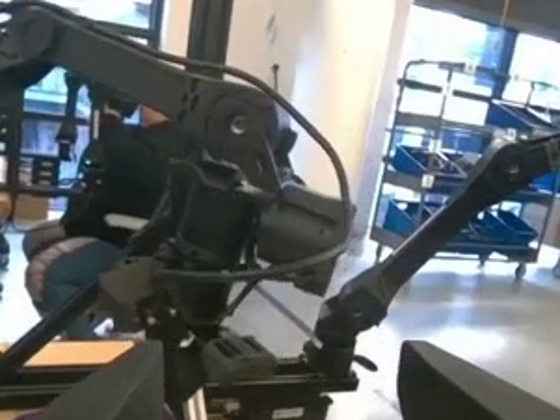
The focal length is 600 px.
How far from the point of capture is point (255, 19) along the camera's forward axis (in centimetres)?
501.8

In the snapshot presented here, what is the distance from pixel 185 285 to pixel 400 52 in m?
4.991

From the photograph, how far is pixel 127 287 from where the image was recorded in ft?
1.541

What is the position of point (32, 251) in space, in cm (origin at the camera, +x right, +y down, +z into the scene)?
(-100.5, 17.0, 236.9)

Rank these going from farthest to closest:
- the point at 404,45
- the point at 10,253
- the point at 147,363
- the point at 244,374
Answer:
the point at 404,45
the point at 10,253
the point at 244,374
the point at 147,363

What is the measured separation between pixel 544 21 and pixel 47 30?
589.4 cm

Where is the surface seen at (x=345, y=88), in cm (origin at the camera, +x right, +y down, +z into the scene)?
(50.8, -96.4, 498.9)

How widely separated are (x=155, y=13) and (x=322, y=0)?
131.6cm

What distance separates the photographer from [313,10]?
4.952 m

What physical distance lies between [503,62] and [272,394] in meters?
5.394

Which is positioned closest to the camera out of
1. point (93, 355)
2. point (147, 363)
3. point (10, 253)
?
point (147, 363)

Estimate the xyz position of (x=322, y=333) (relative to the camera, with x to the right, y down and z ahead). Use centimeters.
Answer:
(5.9, 17.6, 84.8)

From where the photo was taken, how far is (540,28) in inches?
220.21

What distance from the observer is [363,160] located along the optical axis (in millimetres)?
5141

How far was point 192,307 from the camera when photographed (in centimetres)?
47.6

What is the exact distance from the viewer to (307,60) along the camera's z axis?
16.432 ft

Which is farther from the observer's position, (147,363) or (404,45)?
(404,45)

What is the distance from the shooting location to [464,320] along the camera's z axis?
4363mm

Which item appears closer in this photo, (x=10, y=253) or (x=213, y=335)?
(x=213, y=335)

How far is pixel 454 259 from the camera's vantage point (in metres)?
5.835

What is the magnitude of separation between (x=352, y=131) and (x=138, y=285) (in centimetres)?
463.4

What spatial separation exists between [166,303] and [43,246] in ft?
6.864

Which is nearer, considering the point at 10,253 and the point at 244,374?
the point at 244,374
